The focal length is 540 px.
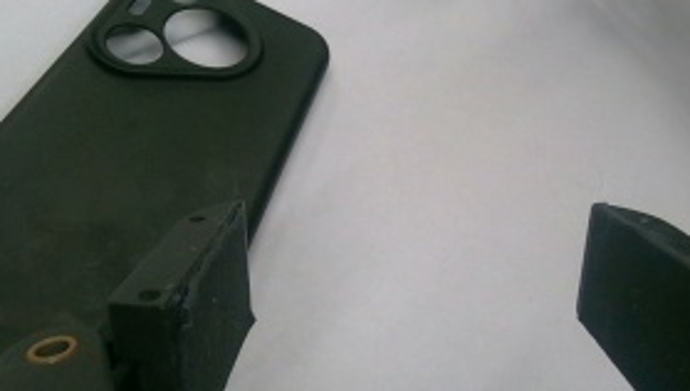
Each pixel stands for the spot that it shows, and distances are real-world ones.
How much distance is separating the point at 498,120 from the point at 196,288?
198 mm

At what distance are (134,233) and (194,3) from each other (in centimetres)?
9.5

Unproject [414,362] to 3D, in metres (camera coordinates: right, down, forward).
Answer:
(0.022, 0.054, 0.169)

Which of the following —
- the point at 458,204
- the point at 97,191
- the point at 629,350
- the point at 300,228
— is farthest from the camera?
the point at 458,204

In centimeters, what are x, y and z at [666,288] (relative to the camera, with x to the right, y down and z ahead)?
(4.9, 1.4, 7.9)

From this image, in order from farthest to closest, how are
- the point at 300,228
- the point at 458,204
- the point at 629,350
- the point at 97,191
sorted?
the point at 458,204 → the point at 300,228 → the point at 97,191 → the point at 629,350

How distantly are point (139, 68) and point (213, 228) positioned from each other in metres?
0.105

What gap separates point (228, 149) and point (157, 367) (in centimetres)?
11.0

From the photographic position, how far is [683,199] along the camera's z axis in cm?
26.5

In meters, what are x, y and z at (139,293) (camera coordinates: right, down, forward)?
(-0.027, 0.013, 0.071)

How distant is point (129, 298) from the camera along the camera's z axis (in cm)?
7.0

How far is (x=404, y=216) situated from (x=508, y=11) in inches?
6.30

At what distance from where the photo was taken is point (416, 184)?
0.208 meters

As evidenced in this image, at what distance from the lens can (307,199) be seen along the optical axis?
188mm

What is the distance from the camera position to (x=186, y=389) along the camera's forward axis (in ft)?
0.235

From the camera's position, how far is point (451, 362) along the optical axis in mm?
173

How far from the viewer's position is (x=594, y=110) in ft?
0.906

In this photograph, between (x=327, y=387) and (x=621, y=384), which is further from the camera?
(x=621, y=384)

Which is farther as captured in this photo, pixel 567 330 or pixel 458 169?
pixel 458 169

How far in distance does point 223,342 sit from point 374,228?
108 mm

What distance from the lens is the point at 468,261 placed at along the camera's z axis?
0.649ft

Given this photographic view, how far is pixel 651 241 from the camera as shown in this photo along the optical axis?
0.274 ft
